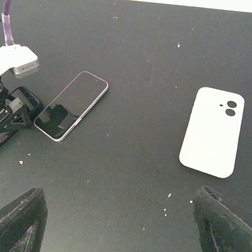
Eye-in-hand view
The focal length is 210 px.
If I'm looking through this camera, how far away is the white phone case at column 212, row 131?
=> 34 cm
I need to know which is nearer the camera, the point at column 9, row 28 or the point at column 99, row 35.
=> The point at column 9, row 28
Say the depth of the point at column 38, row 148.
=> 35 cm
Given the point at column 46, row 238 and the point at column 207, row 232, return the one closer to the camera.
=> The point at column 207, row 232
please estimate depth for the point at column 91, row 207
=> 30 cm
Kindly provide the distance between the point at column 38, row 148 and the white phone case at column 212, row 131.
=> 29 cm
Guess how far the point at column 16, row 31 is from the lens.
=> 51 cm
